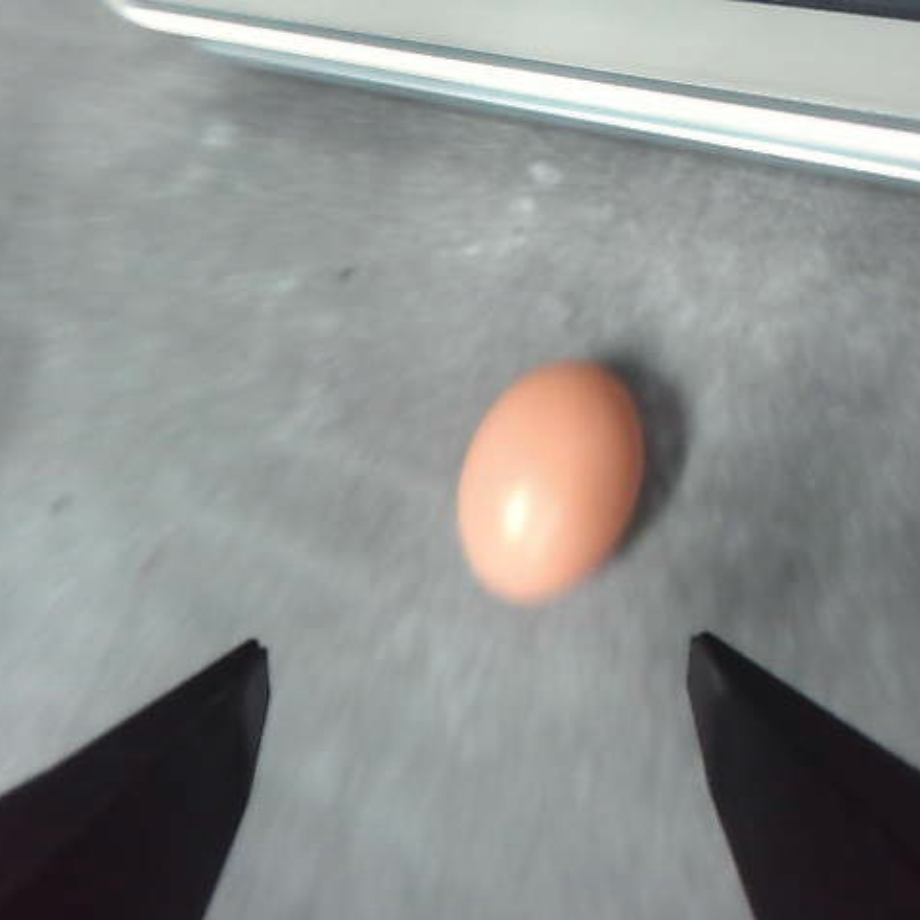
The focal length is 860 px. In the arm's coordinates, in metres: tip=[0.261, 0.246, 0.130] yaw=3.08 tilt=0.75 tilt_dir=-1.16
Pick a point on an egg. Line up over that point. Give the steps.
Egg: pixel (552, 470)
Going straight down, the gripper lands at: (641, 685)
Gap right in the picture ≈ -0.010 m
Gap up in the picture ≈ 0.046 m
Picture right, in the arm's axes = (cos(yaw), sin(yaw)) = (cos(3.08), sin(3.08)) = (-0.998, 0.062)
Picture up, in the arm's axes = (-sin(yaw), cos(yaw)) = (-0.062, -0.998)
Move = gap right × picture right + gap up × picture up = -0.010 × (-0.998, 0.062) + 0.046 × (-0.062, -0.998) = (0.007, -0.047) m
New position = tip + move = (0.261, 0.246) + (0.007, -0.047) = (0.268, 0.199) m
Length of the move = √(0.007² + (-0.047)²) = 0.048 m
Lined up before moving (within 0.02 m)? 0.048 ≥ 0.02, so no
